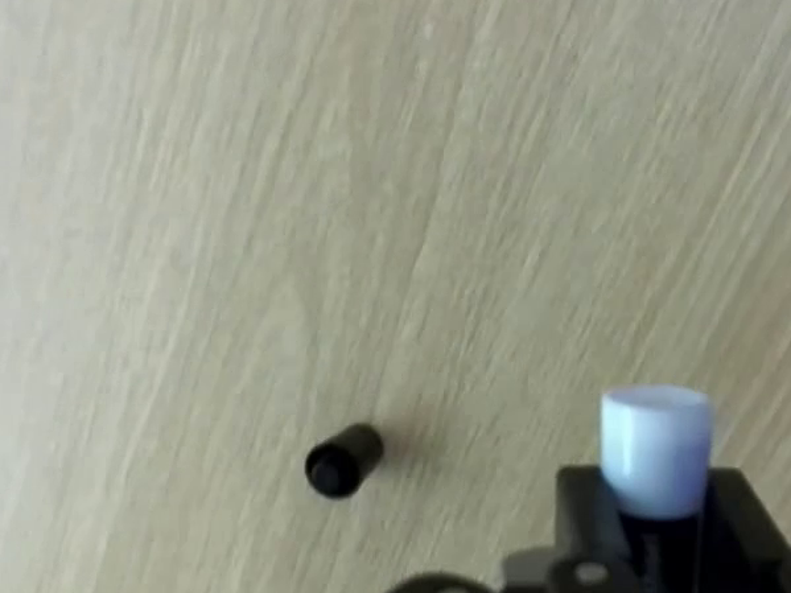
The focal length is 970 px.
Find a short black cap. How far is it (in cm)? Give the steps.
Position in the image: (343, 456)
Edges: (314, 489), (374, 429)
Span in the image = sqrt((374 - 314)^2 + (489 - 429)^2) = 85 px
Physical span ≈ 2.7 cm
Depth = focal length * physical span / span in the image = 970 * 2.7 / 85 = 30.8 cm
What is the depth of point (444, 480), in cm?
30.9
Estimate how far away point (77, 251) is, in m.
0.318
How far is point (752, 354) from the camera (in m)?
0.268
